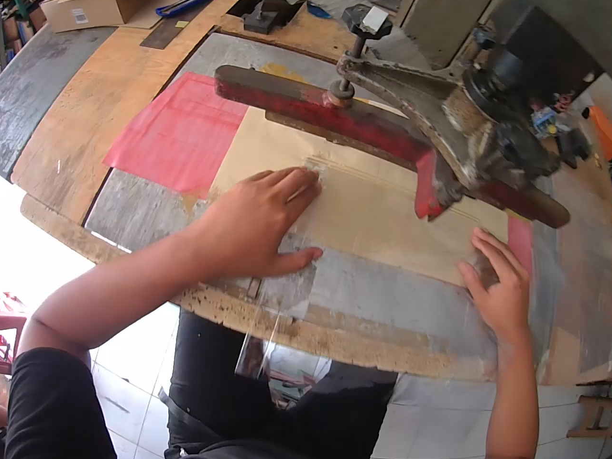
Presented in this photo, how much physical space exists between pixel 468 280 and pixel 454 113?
0.806ft

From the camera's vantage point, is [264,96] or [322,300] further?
[322,300]

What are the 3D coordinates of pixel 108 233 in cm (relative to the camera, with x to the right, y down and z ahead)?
(-24.5, 1.0, 30.6)

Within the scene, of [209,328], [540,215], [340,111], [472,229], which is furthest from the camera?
[209,328]

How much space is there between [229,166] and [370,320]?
255mm

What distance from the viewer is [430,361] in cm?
33.4

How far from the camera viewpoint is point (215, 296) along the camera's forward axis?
0.317 m

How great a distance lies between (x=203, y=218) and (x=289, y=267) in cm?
10.4

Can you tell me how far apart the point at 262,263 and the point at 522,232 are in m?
0.438

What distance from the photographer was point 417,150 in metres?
0.277

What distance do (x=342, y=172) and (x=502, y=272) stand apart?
0.258 metres

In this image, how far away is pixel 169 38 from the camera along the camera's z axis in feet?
1.326

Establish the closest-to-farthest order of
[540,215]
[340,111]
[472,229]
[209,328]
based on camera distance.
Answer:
[340,111] → [540,215] → [472,229] → [209,328]

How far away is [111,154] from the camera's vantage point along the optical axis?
336 millimetres

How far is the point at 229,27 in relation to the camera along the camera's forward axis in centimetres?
43.5

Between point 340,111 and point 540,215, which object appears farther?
point 540,215

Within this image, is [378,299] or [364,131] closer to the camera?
[364,131]

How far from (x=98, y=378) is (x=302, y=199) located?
4.280ft

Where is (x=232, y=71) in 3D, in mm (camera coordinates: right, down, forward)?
(-75, -158, 260)

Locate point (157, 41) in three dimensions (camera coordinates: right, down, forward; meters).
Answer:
(-0.274, -0.337, 0.403)

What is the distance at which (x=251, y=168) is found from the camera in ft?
1.185

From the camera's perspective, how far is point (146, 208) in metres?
0.325

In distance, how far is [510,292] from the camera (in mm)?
310
